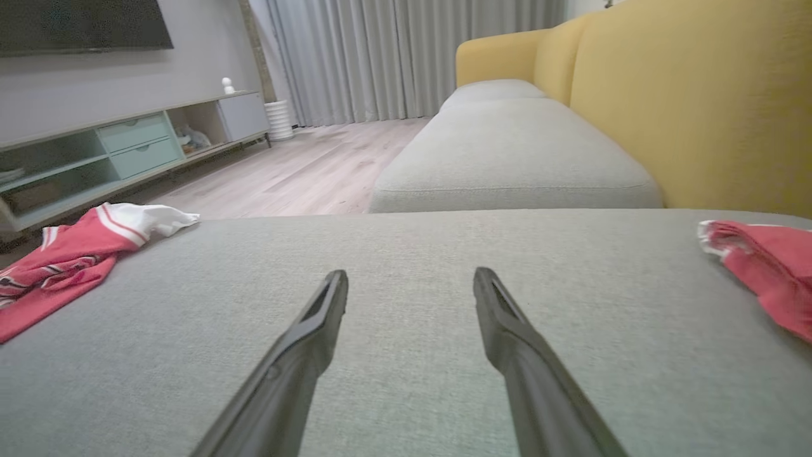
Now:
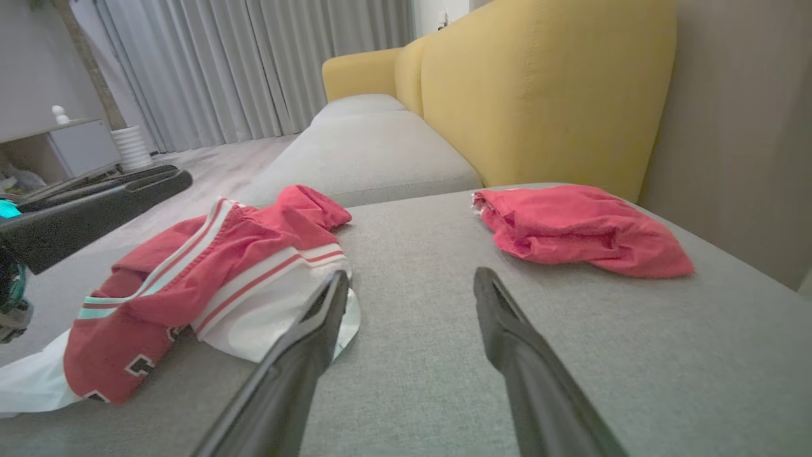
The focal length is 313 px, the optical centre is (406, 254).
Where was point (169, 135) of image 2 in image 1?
[309, 111]
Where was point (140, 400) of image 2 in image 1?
hidden
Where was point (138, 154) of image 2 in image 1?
[283, 126]
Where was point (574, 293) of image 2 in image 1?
out of view
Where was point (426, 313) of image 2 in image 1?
[670, 410]
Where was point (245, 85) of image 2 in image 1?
[380, 67]
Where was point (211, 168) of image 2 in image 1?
[341, 145]
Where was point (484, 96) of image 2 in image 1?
[688, 87]
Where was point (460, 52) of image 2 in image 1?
[651, 31]
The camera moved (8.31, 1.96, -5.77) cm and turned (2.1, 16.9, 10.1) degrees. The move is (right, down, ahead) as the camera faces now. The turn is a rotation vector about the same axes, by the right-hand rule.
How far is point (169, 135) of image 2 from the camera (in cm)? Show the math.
Match in image 1: (309, 111)
Lens distortion: small
With the camera's turn undone = (309, 111) rotated by (-2.1, -16.9, -10.1) degrees = (169, 133)
Disparity in y = 133 - 135 = -2 px, too small to triangulate
Depth by eye ≈ 331.1 cm
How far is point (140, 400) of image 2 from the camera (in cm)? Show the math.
Match in image 1: hidden, so can't triangulate
Depth by eye ≈ 20.4 cm
